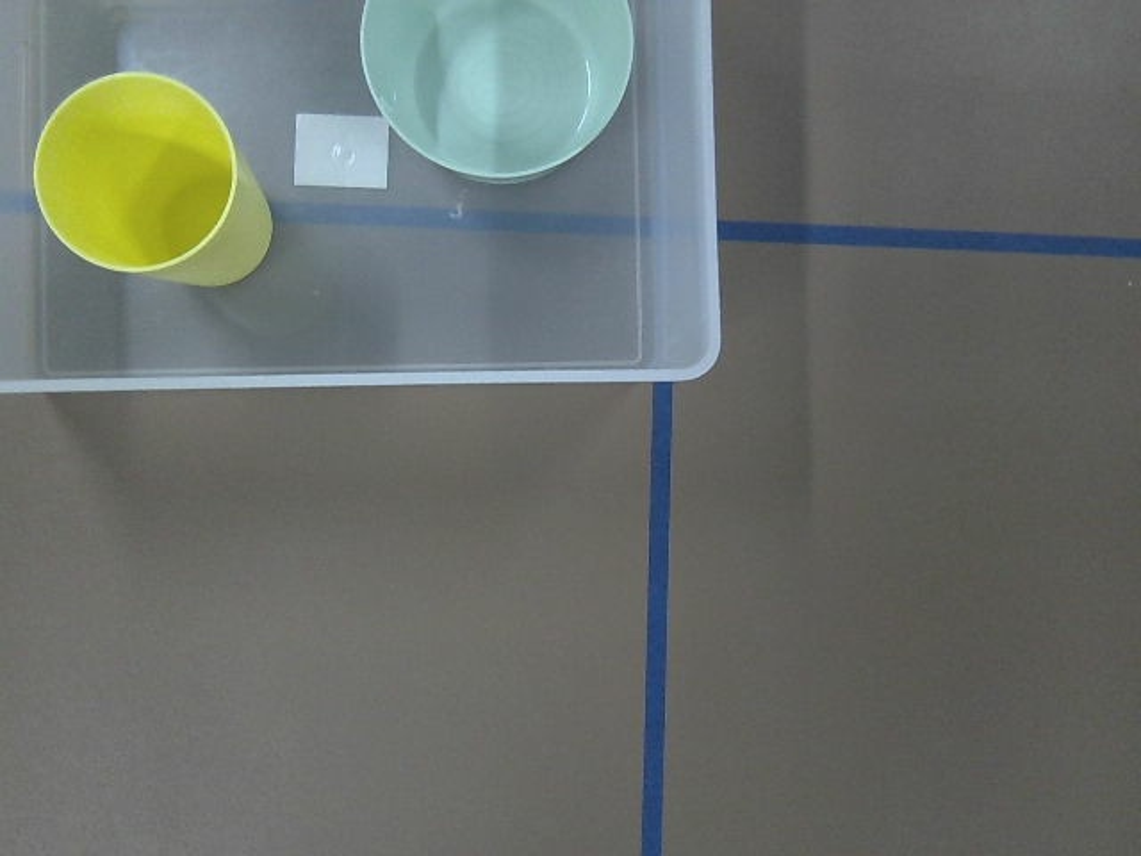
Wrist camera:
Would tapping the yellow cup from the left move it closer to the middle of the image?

yes

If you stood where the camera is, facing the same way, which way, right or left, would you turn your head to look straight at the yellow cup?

left

